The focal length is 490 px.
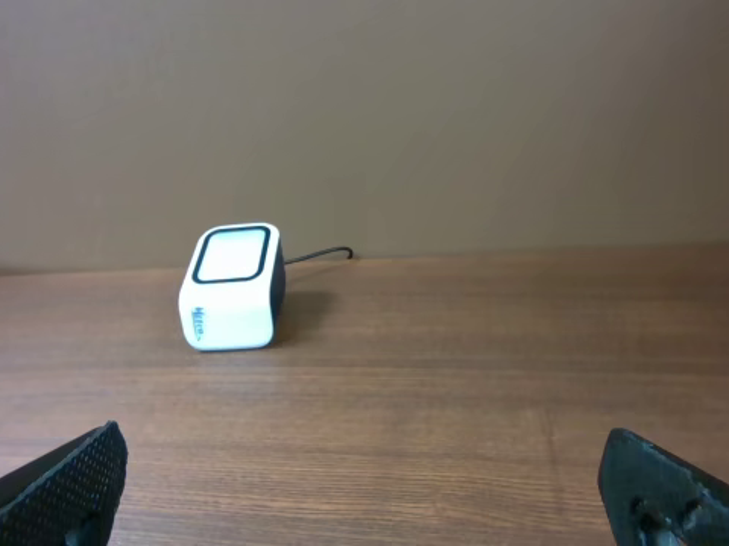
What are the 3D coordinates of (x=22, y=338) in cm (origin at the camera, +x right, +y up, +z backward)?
(-38.3, -7.4, -54.5)

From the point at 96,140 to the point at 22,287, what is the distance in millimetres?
242

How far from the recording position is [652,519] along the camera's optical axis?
79 mm

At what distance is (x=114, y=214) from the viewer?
2.183ft

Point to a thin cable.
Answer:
(319, 257)

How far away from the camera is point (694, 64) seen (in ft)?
1.627

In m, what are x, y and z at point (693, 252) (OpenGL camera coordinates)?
(0.372, 0.023, -0.553)

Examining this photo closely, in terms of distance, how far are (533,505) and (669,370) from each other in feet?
0.581

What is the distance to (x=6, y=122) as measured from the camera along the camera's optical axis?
62.6 centimetres

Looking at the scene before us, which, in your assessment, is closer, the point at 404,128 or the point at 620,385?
the point at 620,385

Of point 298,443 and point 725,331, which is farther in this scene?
point 725,331

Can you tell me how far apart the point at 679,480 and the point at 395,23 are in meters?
0.533

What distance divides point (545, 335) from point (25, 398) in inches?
18.68

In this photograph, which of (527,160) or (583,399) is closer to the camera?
(583,399)

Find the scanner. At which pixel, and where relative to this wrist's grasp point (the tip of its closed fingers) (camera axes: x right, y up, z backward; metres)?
[234, 285], offset (-0.122, 0.022, -0.369)

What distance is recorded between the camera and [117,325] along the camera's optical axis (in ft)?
1.802

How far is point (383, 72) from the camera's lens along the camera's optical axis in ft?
1.772

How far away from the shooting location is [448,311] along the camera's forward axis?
49.8cm

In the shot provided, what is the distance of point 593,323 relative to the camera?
1.480 feet
